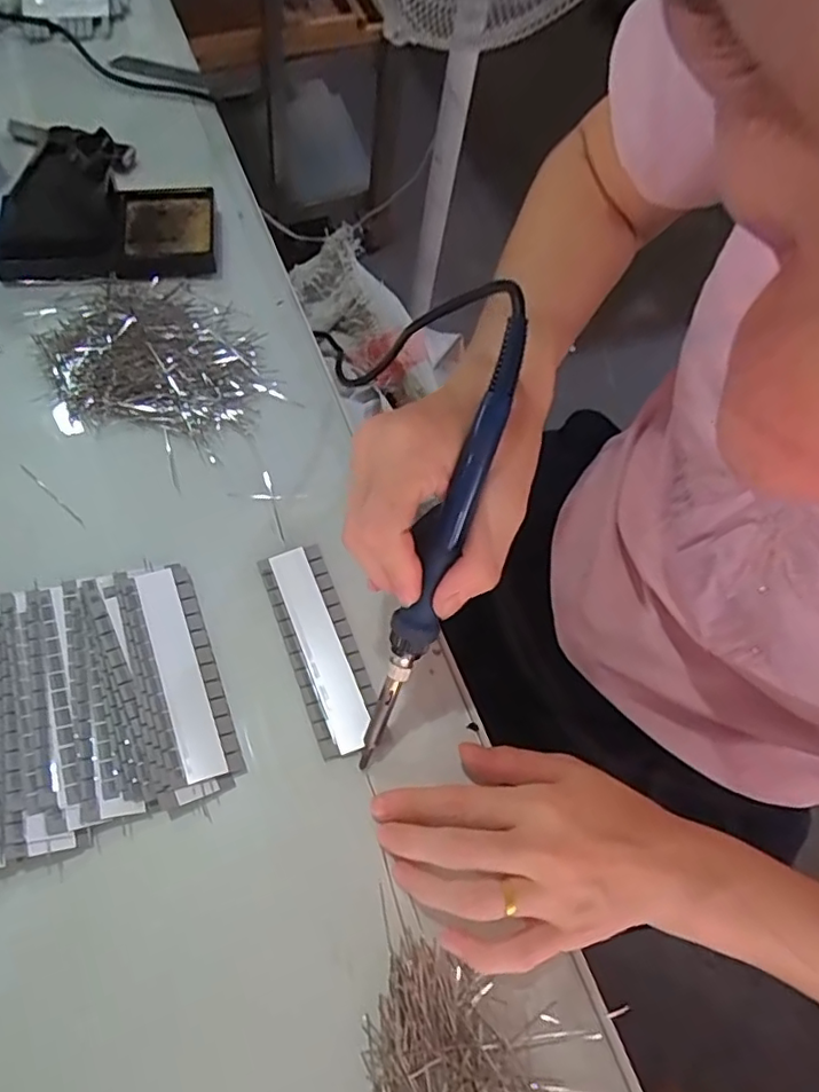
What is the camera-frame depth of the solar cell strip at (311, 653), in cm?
36.8
